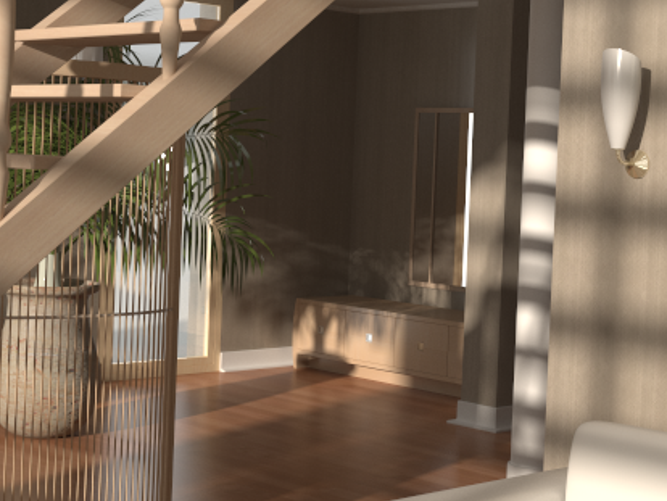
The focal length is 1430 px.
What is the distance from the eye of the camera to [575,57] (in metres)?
4.13

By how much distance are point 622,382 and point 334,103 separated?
5.84m

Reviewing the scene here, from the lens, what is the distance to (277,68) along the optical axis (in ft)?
30.5

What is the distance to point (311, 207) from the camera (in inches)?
377

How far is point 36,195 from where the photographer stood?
3.06 metres

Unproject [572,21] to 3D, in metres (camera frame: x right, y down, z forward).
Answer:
(0.70, -0.67, 4.13)

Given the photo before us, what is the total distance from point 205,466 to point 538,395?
1.52m

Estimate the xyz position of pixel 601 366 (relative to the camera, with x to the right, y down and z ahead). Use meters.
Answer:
(0.77, 0.33, 4.08)

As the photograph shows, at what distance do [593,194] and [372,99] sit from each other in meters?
5.64

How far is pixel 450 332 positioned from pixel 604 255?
4.30m

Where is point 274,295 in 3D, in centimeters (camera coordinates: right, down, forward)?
(-38, 29, 942)

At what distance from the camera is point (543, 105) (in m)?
5.86

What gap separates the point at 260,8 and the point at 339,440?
394cm

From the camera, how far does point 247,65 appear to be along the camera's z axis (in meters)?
3.40

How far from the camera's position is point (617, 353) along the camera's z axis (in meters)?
4.03

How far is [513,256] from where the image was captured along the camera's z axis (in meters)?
7.42

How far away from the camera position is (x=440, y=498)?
134 inches
